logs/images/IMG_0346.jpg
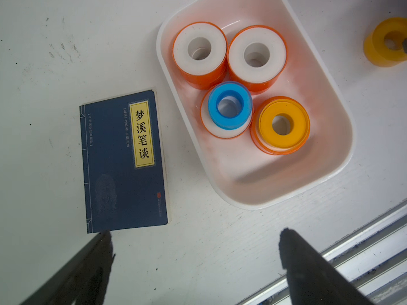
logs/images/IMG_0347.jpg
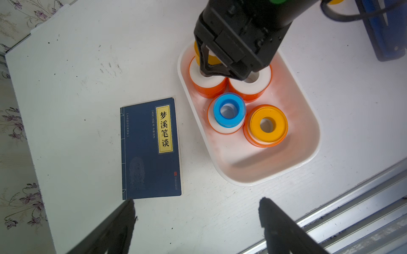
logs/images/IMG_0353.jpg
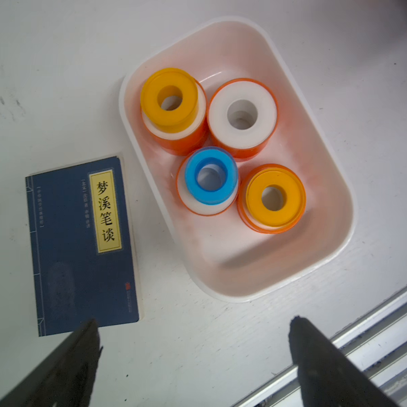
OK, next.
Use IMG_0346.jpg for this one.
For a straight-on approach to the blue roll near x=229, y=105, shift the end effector 37 millimeters to the right and 1 millimeter up.
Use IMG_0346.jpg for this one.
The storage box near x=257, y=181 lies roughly 184 millimeters from the fingertips.
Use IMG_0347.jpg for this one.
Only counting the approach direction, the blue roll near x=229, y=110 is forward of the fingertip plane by 178 millimeters.
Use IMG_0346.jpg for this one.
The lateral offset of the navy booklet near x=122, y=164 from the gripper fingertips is 118 millimeters to the left.
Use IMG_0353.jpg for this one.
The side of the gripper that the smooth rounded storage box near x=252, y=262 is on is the right.
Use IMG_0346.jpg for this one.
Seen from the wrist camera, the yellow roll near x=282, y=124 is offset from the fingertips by 108 millimeters to the right.
